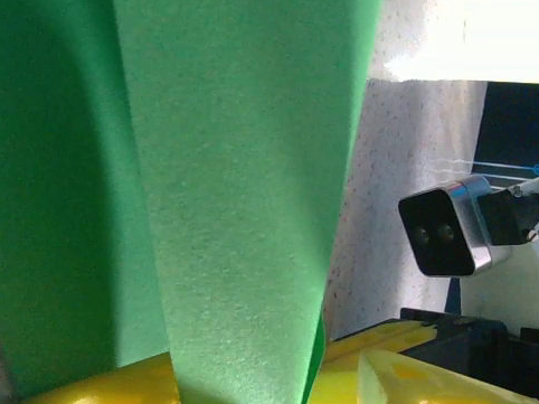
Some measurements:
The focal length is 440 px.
Would you say the green paper near (x=26, y=129) is left or right of the gripper?
(A) right
(B) left

(B)

What's the z-distance of the green paper near (x=26, y=129) from the camera?
(A) 5.4 inches
(B) 2.5 inches

(B)

